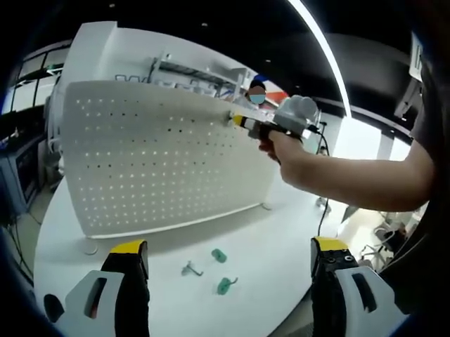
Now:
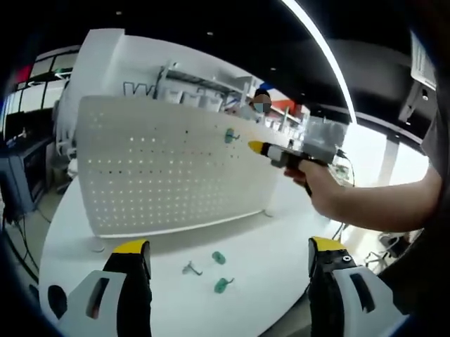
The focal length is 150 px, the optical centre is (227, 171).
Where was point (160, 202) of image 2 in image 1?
[154, 197]
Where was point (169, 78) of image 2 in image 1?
[161, 70]
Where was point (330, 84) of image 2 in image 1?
[326, 77]
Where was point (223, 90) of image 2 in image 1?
[217, 81]
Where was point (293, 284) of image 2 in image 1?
[297, 280]
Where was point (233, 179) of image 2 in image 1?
[231, 171]
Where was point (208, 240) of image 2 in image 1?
[206, 236]
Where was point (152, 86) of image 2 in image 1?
[144, 78]
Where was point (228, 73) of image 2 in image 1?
[223, 65]
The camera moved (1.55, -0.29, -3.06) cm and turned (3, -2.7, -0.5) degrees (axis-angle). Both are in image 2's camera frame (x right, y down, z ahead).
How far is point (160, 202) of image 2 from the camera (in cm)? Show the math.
In image 1: (154, 197)
Lens distortion: too large to triangulate
Depth: about 36.9 cm
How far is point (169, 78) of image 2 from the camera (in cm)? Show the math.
In image 1: (161, 70)
Lens distortion: too large to triangulate
Depth: about 213.0 cm
